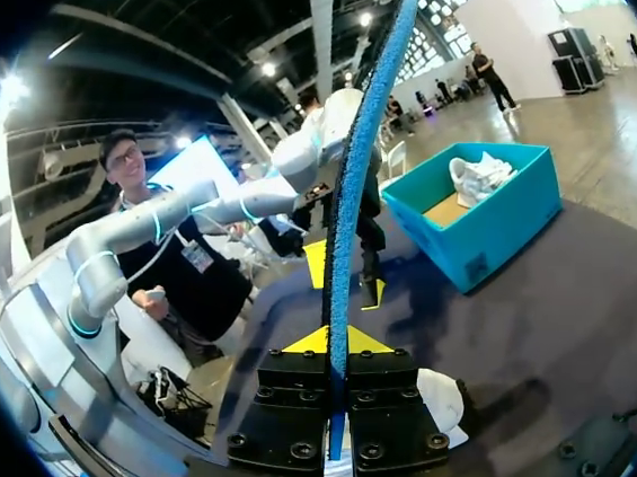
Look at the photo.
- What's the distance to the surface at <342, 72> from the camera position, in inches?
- About 255.9 in.
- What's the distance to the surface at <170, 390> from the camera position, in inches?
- About 56.1 in.
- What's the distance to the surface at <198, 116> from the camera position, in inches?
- About 217.9 in.
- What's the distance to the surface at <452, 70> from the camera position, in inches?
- About 192.9 in.
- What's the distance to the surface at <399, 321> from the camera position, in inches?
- About 16.0 in.
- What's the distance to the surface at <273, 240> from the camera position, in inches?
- About 142.6 in.
